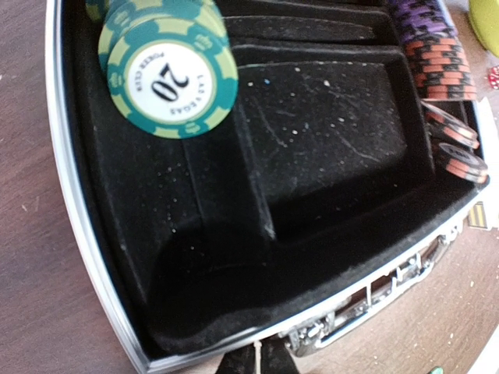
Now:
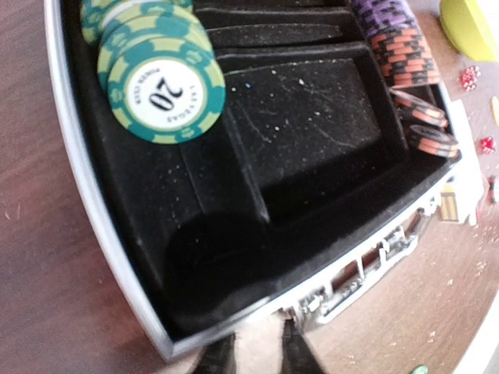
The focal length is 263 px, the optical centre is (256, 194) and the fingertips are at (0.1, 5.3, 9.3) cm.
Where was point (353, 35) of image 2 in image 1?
[387, 39]
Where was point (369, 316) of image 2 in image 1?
[394, 317]
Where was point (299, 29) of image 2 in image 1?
[329, 26]
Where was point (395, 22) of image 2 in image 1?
[433, 30]
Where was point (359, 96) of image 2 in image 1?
[387, 105]
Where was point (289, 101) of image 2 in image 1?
[311, 103]
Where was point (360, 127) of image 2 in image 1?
[386, 139]
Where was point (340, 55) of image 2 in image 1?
[371, 59]
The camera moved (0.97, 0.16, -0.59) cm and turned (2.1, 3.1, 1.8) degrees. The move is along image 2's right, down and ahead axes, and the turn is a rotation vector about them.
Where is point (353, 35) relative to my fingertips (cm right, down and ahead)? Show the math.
Same point in image 1: (387, 39)
Lens distortion: too large to triangulate
Depth ≈ 12.8 cm
Right of the camera ≈ 5.7 cm
Down from the camera ≈ -9.4 cm
From the fingertips = (right, down, depth) − fingertips = (5.7, -9.4, 12.8) − (0.1, 5.3, 9.3) = (5.6, -14.7, 3.5) cm
Would closing now pinch that exact spot? no
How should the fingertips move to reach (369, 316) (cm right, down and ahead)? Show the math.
Same point in image 1: (394, 317)
Lens distortion: too large to triangulate
Depth ≈ 14.2 cm
Right of the camera ≈ 7.0 cm
Down from the camera ≈ 7.6 cm
From the fingertips = (right, down, depth) − fingertips = (7.0, 7.6, 14.2) − (0.1, 5.3, 9.3) = (6.9, 2.3, 4.9) cm
Would closing now pinch that exact spot? no
